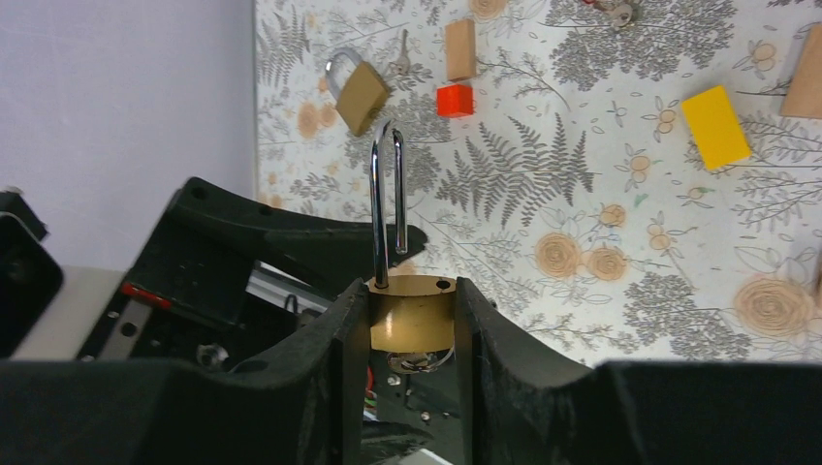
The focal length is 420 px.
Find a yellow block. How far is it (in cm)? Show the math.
Position in the image: (709, 110)
Opposite edges: (701, 93), (730, 162)
Size in the image = √((730 − 701)² + (162 − 93)²) = 75 px
Physical size ≈ 4.9 cm
Distance = focal length × physical size / size in the image = 420 × 4.9 / 75 = 27.4 cm
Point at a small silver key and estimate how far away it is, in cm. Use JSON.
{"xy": [400, 65], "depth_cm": 44.0}
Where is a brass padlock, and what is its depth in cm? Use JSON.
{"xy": [361, 97], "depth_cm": 46.1}
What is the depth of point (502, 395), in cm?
7.0
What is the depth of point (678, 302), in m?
0.308
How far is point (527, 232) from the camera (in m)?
0.376
